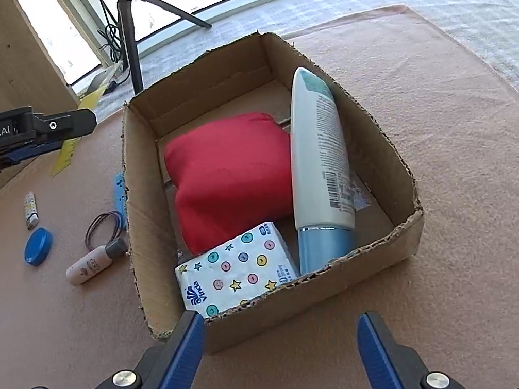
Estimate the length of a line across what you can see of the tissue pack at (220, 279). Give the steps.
Actual size ≈ 7.4 cm
Opposite edges: (182, 299), (286, 247)
Size in the image = √((286 − 182)² + (299 − 247)²) = 116 px
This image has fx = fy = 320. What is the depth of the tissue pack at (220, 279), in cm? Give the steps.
Distance from the camera = focal length × actual size ÷ size in the image = 320 × 7.4 ÷ 116 = 20.4 cm
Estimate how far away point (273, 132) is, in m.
0.240
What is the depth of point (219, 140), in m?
0.235
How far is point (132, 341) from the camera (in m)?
0.229
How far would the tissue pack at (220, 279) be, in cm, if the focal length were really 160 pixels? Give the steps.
Distance from the camera = focal length × actual size ÷ size in the image = 160 × 7.4 ÷ 116 = 10.2 cm
